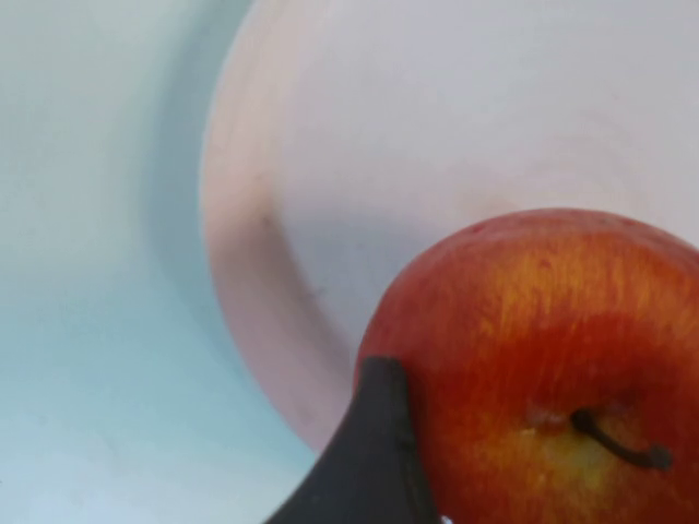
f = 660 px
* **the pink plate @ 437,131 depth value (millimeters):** 186
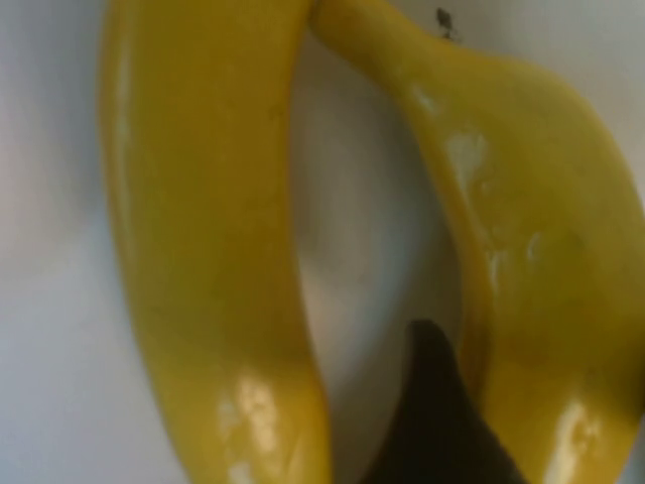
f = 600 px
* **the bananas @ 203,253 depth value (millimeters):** 105
